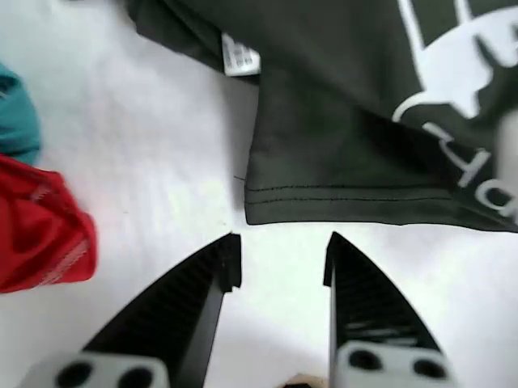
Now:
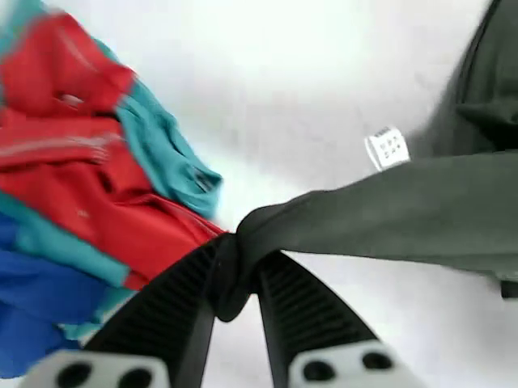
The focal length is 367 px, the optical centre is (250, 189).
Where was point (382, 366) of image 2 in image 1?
on the gripper
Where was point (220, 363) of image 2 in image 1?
hidden
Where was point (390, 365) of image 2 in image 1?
on the gripper
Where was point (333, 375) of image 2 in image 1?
on the gripper
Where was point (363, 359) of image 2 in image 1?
on the gripper
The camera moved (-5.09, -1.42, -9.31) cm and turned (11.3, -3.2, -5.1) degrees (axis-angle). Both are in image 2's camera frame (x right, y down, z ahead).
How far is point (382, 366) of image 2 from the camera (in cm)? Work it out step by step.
Same point in image 1: it moves with the camera, so can't triangulate
Depth ≈ 7.6 cm
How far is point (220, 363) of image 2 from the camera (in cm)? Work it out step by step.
Same point in image 1: hidden, so can't triangulate
Depth ≈ 28.6 cm
